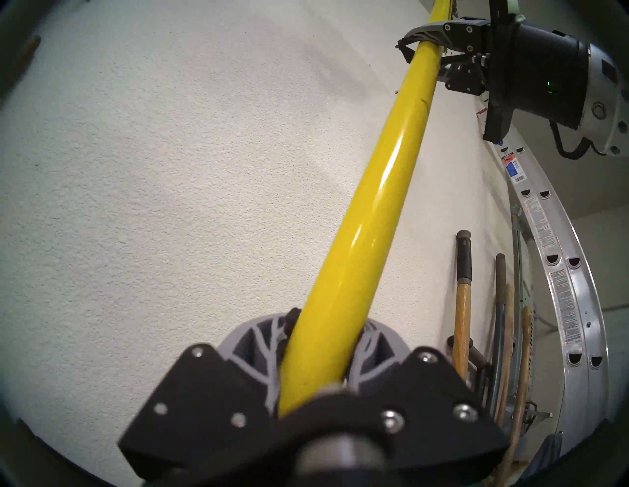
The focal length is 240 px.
Camera distance of pixel x=241, y=311? Report lengths in cm.
28.8
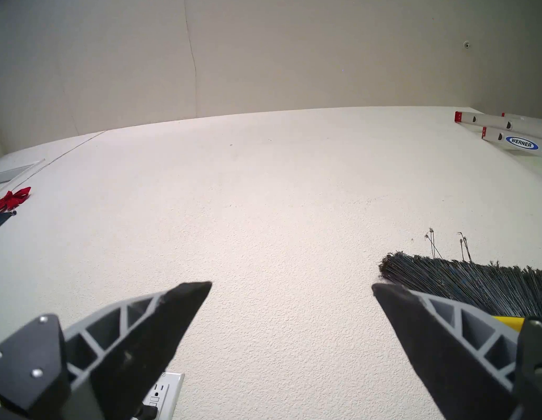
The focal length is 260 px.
Camera distance of pixel x=419, y=161? Report lengths in cm.
97.9
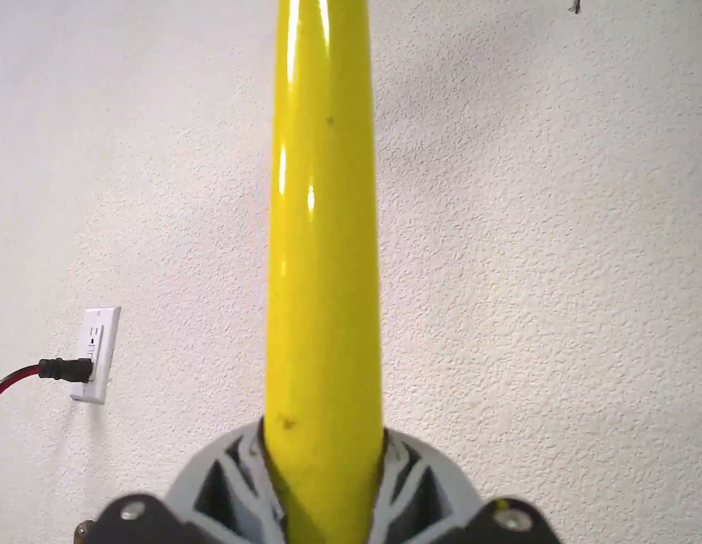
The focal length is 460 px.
Camera distance of pixel x=455, y=508? Report lengths in cm.
7.8
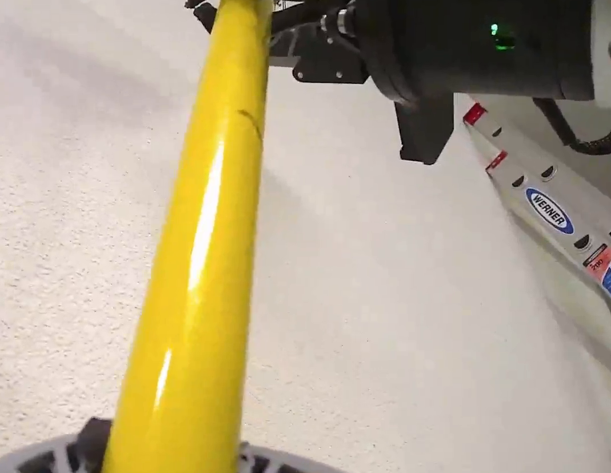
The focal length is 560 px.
Camera distance of pixel x=485, y=393? Report lengths in cm.
71.2
